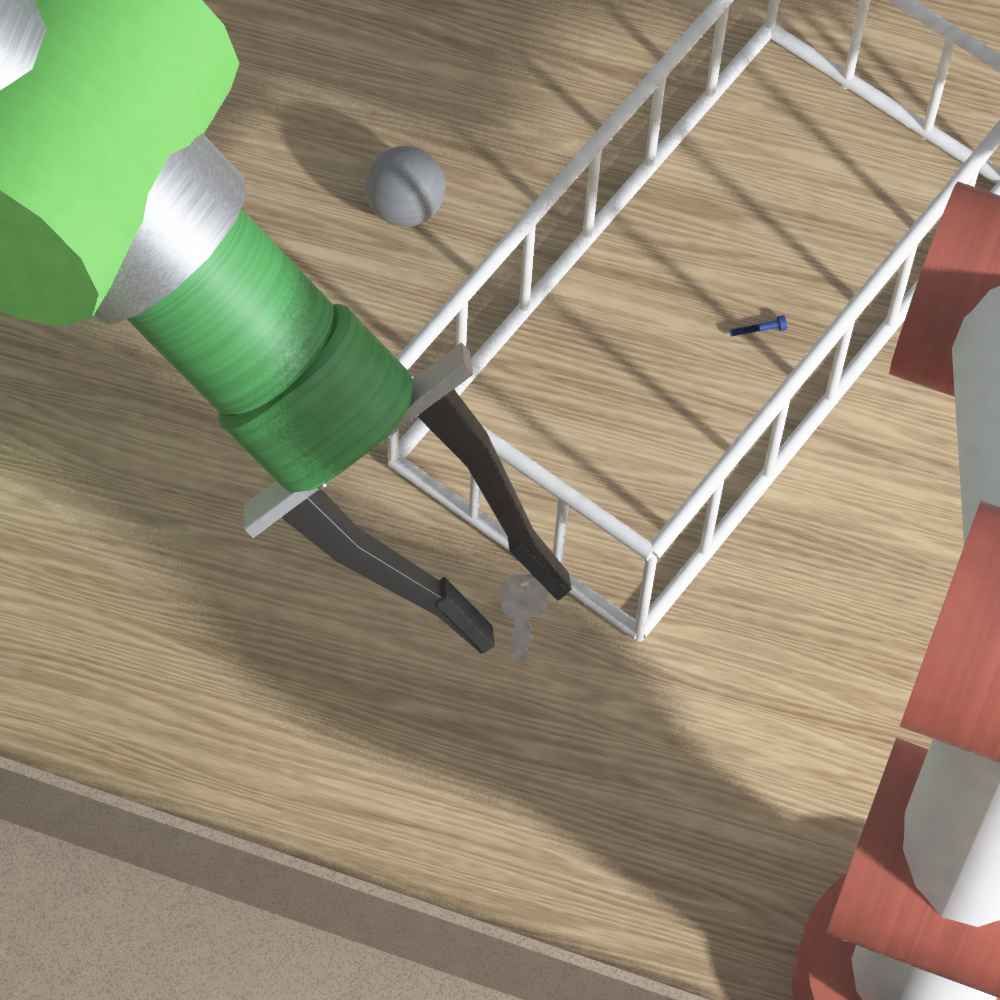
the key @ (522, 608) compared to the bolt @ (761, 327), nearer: The key
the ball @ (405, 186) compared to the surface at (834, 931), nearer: The surface at (834, 931)
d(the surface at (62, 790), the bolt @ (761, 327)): 0.42 m
